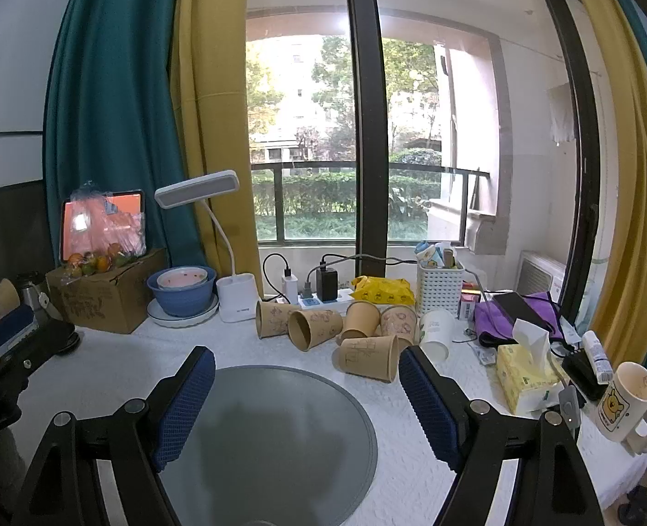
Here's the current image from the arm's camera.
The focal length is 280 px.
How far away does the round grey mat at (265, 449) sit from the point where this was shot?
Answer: The camera is 0.276 m from the round grey mat at (265, 449).
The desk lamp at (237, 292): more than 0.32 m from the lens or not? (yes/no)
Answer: yes
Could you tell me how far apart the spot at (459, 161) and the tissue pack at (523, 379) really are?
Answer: ~2.066 m
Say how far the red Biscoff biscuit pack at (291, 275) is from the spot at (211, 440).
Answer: I can't spot any red Biscoff biscuit pack.
